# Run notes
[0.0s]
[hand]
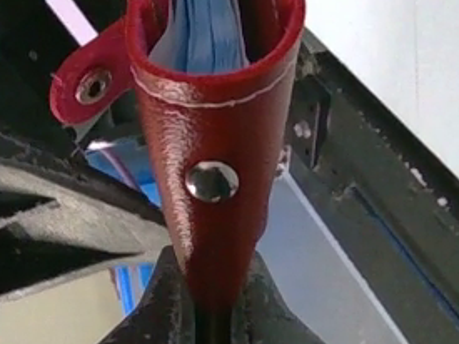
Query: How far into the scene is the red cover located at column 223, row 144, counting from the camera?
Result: About 8.9 cm.
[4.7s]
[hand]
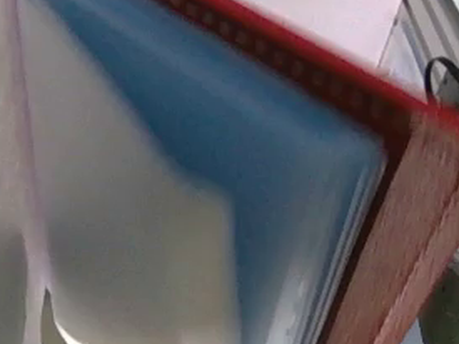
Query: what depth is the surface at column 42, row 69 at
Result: About 9.5 cm.
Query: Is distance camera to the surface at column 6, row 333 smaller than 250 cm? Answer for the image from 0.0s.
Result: Yes.
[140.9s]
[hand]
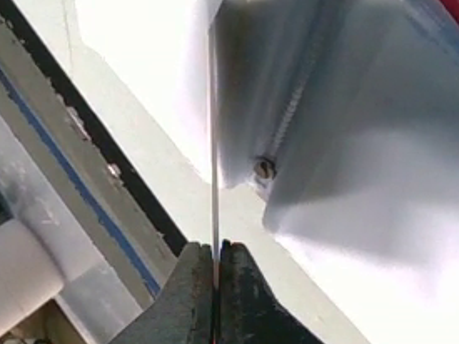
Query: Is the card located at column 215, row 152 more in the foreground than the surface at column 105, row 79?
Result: Yes.
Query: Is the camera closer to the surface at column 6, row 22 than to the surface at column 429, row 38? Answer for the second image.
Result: Yes.
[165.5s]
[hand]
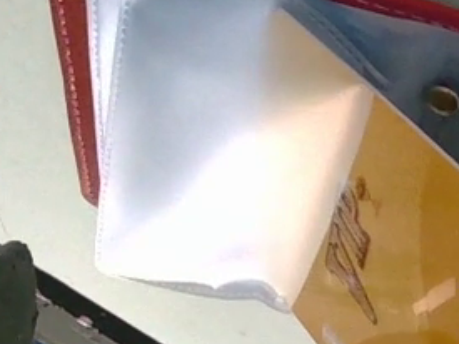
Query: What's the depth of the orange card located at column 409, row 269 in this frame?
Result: About 11.7 cm.
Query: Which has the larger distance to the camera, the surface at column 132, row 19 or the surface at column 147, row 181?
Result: The surface at column 147, row 181.
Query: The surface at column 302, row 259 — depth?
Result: About 15.0 cm.
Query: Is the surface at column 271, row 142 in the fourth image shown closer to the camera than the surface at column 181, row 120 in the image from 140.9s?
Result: Yes.
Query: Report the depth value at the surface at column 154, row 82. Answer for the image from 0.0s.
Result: About 8.4 cm.
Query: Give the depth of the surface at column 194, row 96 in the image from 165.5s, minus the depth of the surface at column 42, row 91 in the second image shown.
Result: 4.3 cm.
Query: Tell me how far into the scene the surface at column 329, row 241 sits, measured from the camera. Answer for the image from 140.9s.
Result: About 15.8 cm.
